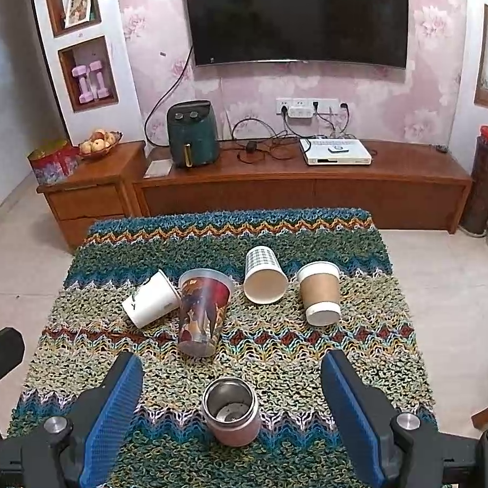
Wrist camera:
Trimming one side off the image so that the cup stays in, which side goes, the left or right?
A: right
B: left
B
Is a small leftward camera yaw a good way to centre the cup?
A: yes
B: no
B
